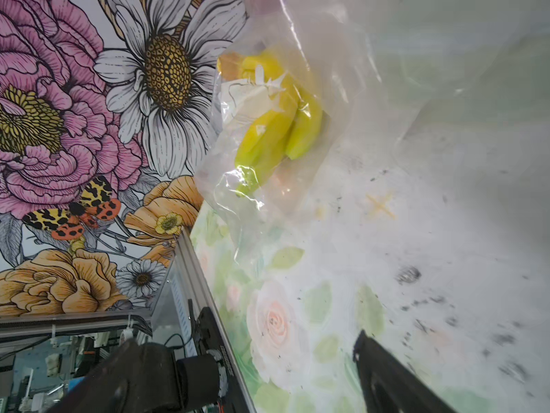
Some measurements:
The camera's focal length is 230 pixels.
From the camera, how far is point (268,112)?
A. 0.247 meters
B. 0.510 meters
A
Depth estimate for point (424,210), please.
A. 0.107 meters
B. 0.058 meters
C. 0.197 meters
C
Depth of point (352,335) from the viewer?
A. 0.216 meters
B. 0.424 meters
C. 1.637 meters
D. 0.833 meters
A
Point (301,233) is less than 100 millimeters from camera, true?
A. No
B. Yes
A
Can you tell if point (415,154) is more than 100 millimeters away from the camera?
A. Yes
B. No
A
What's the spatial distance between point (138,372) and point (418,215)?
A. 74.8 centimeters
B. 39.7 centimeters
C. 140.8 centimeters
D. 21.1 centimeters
D
